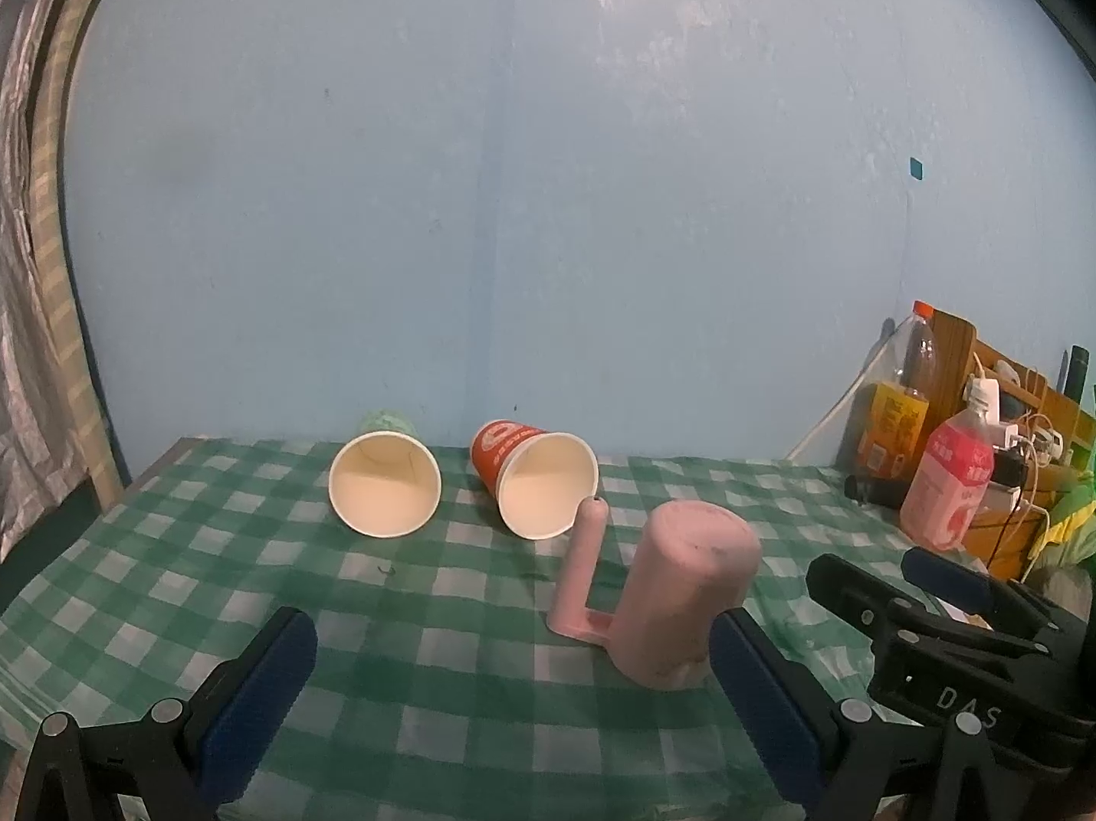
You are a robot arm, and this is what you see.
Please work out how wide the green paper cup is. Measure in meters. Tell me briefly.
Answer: Approximately 0.089m.
